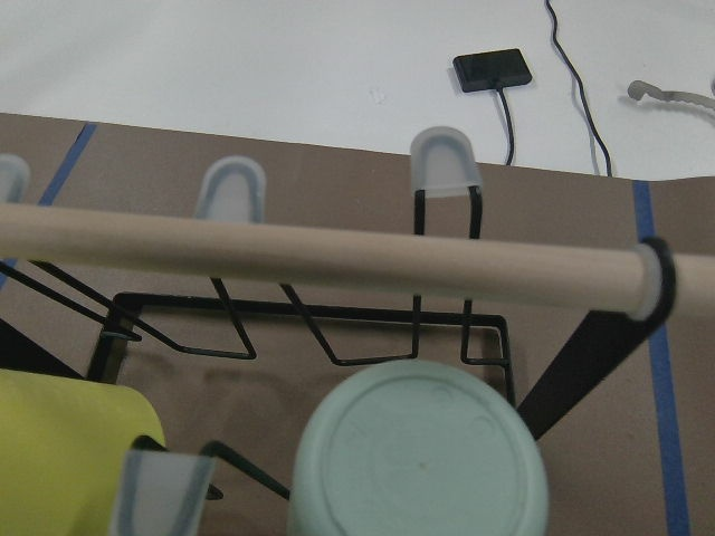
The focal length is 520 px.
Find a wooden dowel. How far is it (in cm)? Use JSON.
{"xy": [582, 278], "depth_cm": 11.0}
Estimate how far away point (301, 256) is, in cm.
11.8
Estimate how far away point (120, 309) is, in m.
0.28
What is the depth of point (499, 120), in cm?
52.2
